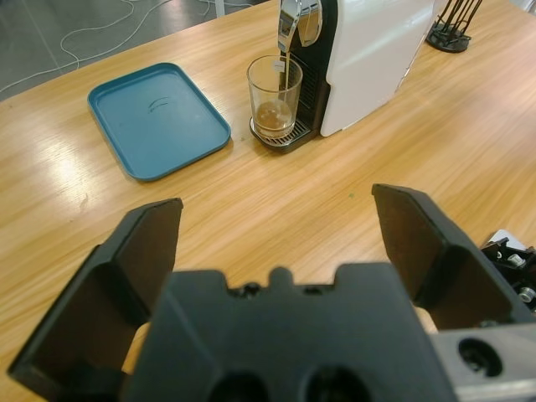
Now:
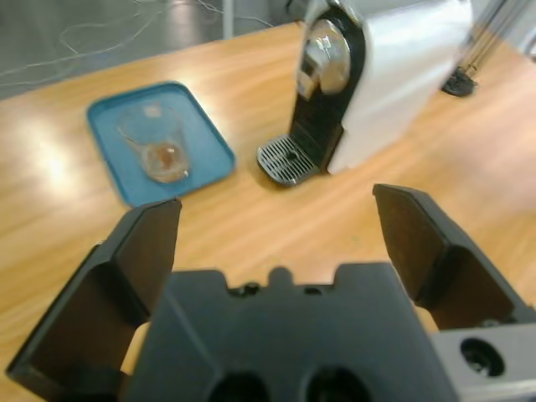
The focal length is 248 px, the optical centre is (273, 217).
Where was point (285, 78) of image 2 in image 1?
[273, 49]
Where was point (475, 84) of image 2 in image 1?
[468, 38]
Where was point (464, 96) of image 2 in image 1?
[457, 52]
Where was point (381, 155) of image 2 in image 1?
[374, 115]
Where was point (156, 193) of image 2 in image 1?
[158, 166]
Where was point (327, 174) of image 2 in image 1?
[321, 137]
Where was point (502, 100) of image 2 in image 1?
[499, 53]
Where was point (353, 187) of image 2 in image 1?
[347, 147]
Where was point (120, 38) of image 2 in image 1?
[116, 38]
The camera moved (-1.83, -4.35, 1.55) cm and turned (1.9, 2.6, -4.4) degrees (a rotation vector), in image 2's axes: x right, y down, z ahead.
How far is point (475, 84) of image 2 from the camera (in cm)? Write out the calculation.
Match in image 1: (468, 38)
Lens distortion: too large to triangulate
Depth by eye ≈ 57.0 cm
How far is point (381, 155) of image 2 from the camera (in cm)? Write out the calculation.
Match in image 1: (374, 115)
Lens distortion: small
With the camera's turn undone = (374, 115) rotated by (-1.9, -2.6, 4.4) degrees = (367, 134)
Shift in y = 134 - 155 = -21 px
Pixels from centre = 134 - 217 = -83 px
Depth = (focal length × move down - pixels from centre × move ahead) / shift = (248 × (-4.35) - (-83) × 1.55) / (-21) = (-1078.8 - (-128.65)) / (-21) = -950.15 / (-21) = 45.2 cm
